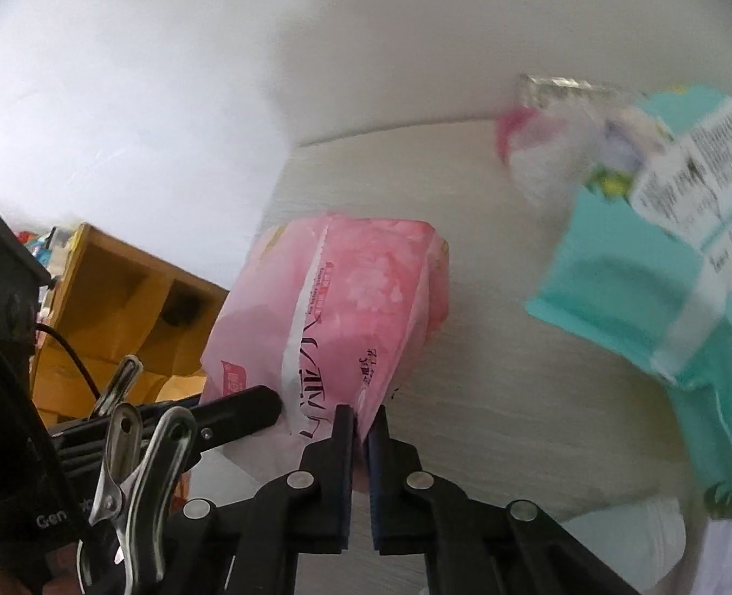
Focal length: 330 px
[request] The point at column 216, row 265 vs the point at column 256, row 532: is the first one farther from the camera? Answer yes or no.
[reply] yes
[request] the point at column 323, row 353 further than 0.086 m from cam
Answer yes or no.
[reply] yes
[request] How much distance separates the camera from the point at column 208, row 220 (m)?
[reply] around 0.584 m
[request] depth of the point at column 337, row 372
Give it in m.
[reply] around 0.134 m
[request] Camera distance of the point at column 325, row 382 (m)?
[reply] around 0.136 m
